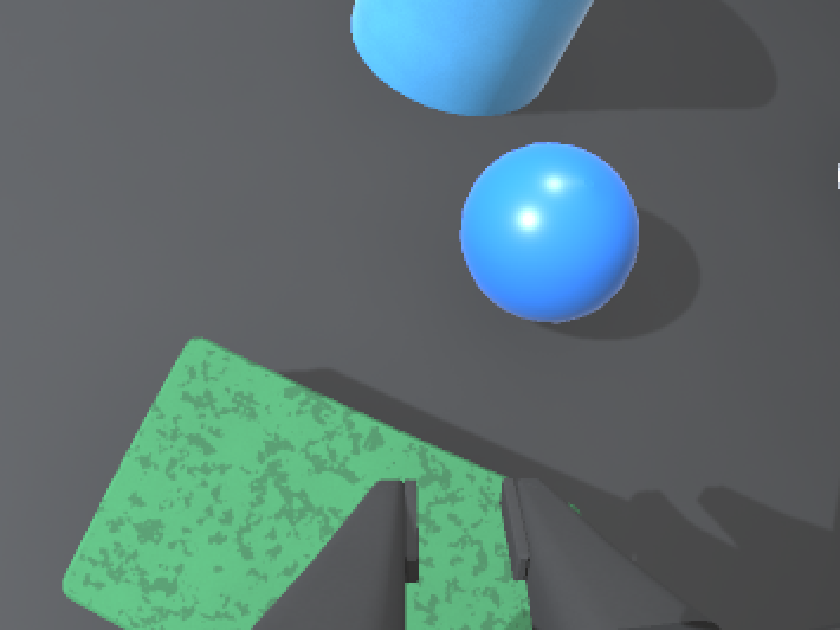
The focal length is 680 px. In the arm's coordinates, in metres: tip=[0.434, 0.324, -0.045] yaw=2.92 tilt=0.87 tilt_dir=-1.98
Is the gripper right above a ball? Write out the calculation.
Ball: at (550, 233)
Where the gripper would land if it went straight down: (395, 523)
Gap right in the picture: about 0.039 m
Gap up in the picture: about 0.075 m
Picture right, in the arm's axes = (cos(yaw), sin(yaw)) = (cos(2.92), sin(2.92)) = (-0.976, 0.220)
Picture up, in the arm's axes = (-sin(yaw), cos(yaw)) = (-0.220, -0.976)
Move = gap right * picture right + gap up * picture up = 0.039 * (-0.976, 0.220) + 0.075 * (-0.220, -0.976) = (-0.055, -0.065) m
New position = tip + move = (0.434, 0.324) + (-0.055, -0.065) = (0.379, 0.259) m
Length of the move = sqrt((-0.055)^2 + (-0.065)^2) = 0.085 m
Lined up (within 0.02 m)? 0.085 >= 0.02, so no
